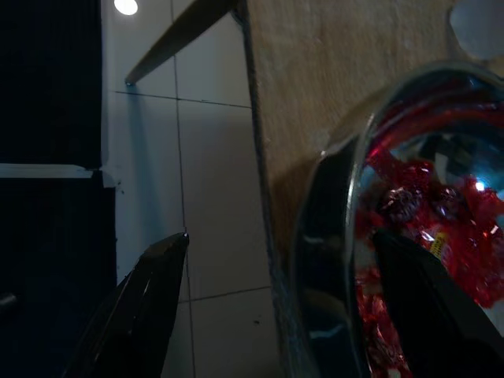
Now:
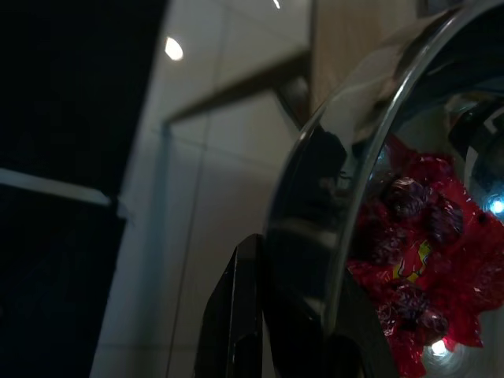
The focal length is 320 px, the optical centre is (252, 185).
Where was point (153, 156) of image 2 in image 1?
[125, 118]
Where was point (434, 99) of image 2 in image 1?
moved
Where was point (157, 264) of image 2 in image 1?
[158, 225]
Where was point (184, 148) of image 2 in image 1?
[156, 103]
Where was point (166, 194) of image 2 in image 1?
[149, 154]
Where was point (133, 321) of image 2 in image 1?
hidden
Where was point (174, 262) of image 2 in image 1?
[174, 220]
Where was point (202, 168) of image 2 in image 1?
[180, 120]
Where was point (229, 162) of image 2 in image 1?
[206, 108]
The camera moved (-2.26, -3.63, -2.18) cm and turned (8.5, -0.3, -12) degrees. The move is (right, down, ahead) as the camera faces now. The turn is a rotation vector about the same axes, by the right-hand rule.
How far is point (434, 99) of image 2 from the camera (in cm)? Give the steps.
Match in image 1: it moved, so can't triangulate
Estimated depth ≈ 14.4 cm
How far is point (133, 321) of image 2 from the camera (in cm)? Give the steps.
Match in image 1: hidden, so can't triangulate
Estimated depth ≈ 81.6 cm
